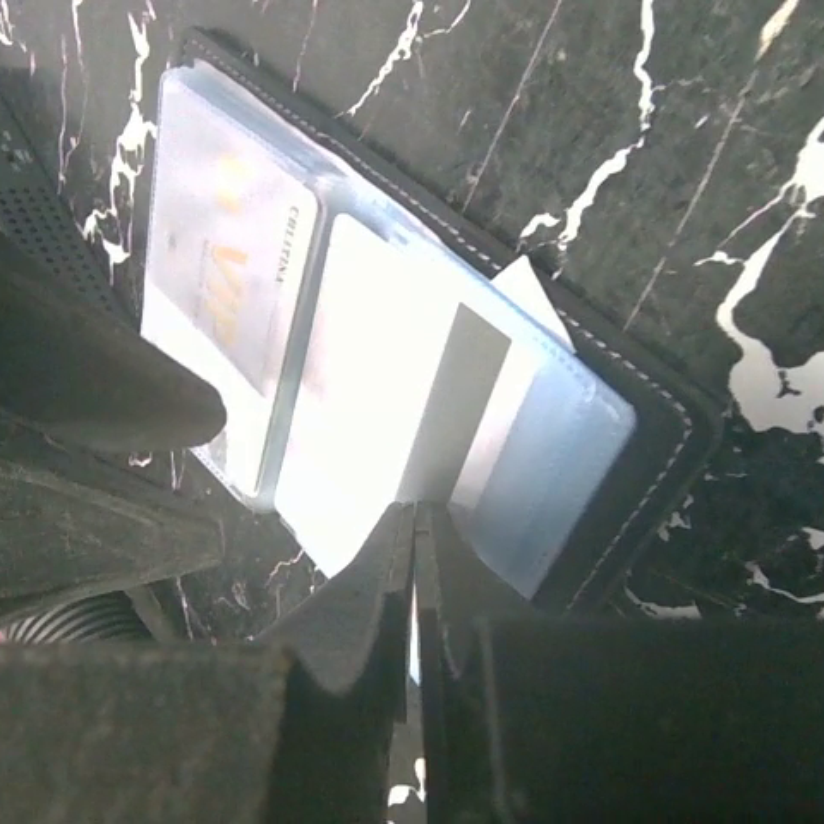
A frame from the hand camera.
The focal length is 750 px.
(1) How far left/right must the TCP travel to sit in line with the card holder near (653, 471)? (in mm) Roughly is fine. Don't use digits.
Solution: Right thirty-eight millimetres.
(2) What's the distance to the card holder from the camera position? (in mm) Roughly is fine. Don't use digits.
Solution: One hundred seventeen millimetres.
